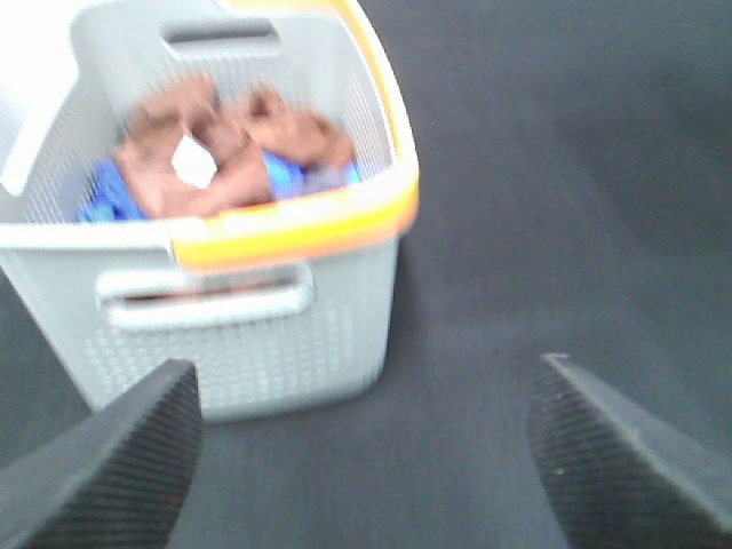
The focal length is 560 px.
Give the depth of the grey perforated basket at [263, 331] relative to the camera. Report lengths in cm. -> The grey perforated basket at [263, 331] is at a depth of 36.6 centimeters.
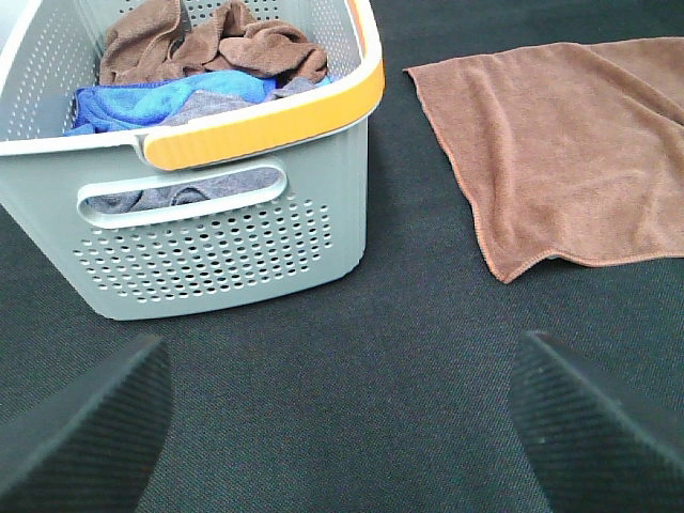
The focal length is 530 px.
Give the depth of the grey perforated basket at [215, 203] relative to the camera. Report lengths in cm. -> The grey perforated basket at [215, 203] is at a depth of 33.2 centimeters.
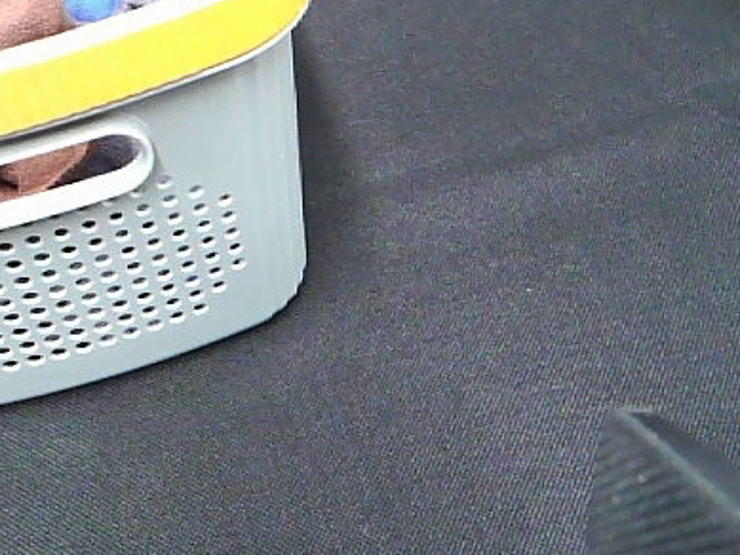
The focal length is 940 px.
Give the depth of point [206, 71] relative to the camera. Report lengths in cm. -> Point [206, 71] is at a depth of 29.2 centimeters.
